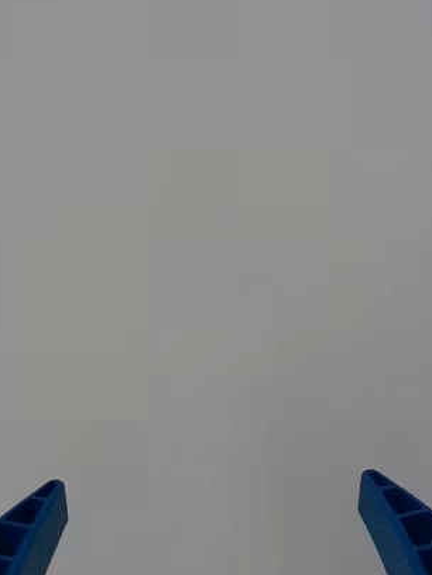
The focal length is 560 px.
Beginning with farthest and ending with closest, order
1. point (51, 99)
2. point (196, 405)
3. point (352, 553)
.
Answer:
point (51, 99) → point (196, 405) → point (352, 553)

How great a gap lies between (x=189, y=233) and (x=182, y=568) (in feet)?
0.514

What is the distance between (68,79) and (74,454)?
0.600 ft

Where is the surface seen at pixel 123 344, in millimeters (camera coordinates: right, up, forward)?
(-43, -27, 257)

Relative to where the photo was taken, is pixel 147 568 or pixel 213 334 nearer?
pixel 213 334

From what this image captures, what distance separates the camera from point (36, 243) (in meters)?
0.281

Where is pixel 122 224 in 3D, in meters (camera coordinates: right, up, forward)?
(-0.042, 0.028, 0.253)

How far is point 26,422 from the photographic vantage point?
0.291 metres

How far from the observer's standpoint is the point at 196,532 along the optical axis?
24.4 cm

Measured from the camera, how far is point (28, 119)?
0.899 ft

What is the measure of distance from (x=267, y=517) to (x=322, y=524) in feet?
0.077

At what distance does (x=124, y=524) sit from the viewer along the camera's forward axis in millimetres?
266

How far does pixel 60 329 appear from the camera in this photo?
0.277 m

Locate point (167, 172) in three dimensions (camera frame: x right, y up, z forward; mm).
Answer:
(-21, 50, 246)

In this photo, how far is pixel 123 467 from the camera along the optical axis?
0.863 ft

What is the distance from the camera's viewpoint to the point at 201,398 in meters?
0.237

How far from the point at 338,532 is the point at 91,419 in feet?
0.422

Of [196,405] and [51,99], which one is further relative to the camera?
[51,99]

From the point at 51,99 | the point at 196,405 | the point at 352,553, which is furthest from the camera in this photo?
the point at 51,99

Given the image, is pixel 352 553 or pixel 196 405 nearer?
pixel 352 553

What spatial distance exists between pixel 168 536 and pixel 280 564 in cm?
5.8

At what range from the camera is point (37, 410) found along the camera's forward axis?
0.287 m

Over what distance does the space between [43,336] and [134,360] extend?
0.060 metres
